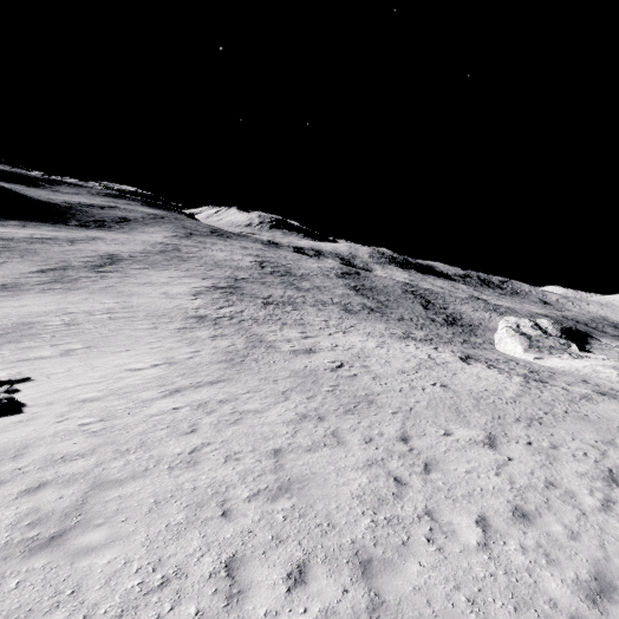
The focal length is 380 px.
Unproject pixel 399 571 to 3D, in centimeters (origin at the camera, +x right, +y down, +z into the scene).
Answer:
(149, 431, 606)

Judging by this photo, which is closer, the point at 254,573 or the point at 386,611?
the point at 386,611

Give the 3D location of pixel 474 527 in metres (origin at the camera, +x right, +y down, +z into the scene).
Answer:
(3.31, 4.38, 7.37)

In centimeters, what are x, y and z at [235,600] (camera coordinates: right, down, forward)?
(-106, 421, 536)

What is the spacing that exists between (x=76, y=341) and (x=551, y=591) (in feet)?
84.6

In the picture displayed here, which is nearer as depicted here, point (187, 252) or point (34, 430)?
point (34, 430)

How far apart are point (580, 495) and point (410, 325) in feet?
146

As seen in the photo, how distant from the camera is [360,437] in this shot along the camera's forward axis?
37.3 ft

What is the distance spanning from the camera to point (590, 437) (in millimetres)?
13407

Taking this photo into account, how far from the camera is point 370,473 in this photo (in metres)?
9.24

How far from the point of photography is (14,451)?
960 cm

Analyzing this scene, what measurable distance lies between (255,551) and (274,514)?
1020 mm

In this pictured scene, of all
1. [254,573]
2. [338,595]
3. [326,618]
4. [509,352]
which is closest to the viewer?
[326,618]

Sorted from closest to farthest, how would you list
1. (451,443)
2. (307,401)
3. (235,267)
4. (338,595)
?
(338,595)
(451,443)
(307,401)
(235,267)

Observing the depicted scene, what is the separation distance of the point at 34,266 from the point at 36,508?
52342mm

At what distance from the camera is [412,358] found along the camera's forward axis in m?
27.0

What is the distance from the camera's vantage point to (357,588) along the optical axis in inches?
222

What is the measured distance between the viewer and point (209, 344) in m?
24.8

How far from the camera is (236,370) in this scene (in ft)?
61.0

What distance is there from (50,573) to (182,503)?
90.4 inches

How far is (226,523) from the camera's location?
700 centimetres

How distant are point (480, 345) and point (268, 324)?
29418mm
